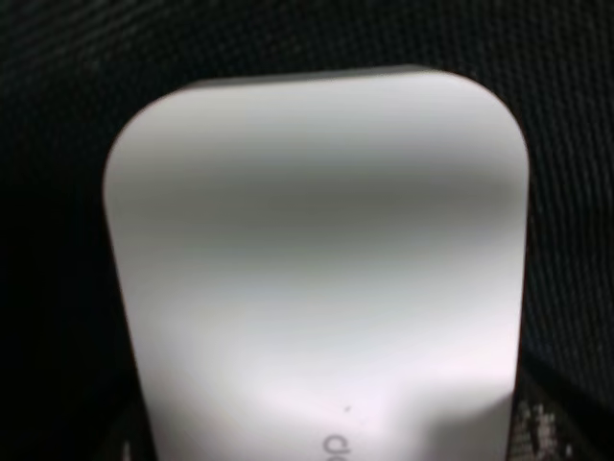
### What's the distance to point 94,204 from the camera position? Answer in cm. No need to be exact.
11

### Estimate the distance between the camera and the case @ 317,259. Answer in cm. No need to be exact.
9

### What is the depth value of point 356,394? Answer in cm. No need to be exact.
10

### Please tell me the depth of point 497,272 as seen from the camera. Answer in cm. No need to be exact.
9

